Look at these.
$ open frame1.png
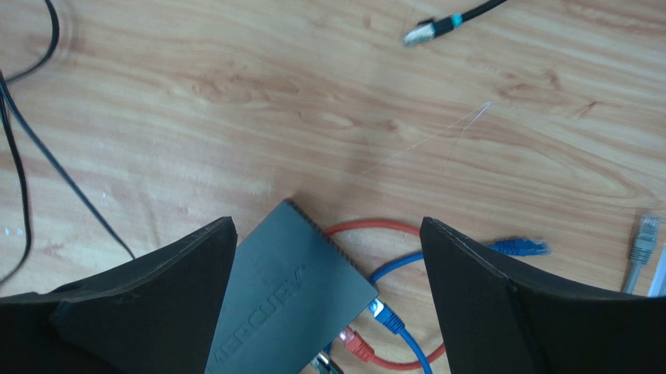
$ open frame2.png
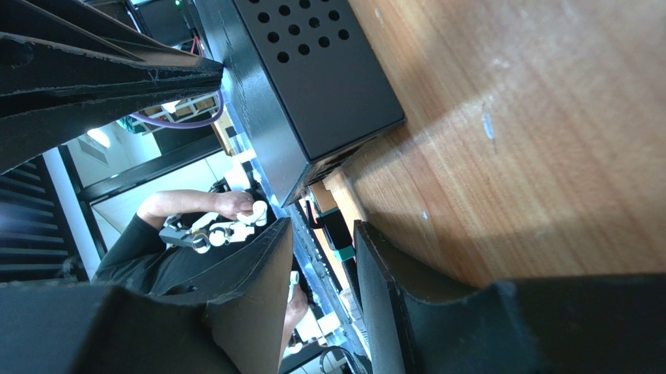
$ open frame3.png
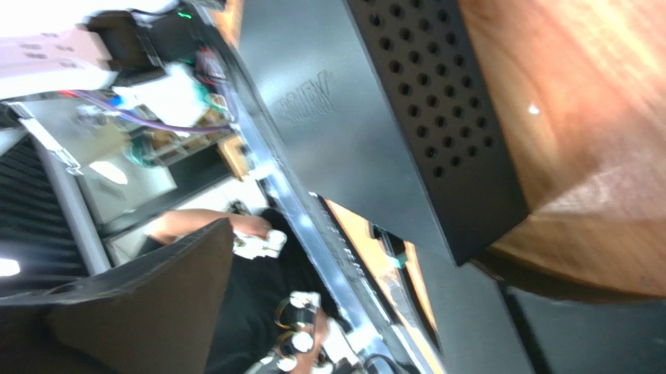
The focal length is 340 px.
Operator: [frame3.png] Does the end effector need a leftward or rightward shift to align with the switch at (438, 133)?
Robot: right
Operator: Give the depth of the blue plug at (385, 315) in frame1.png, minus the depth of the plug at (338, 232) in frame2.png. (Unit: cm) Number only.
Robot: 12
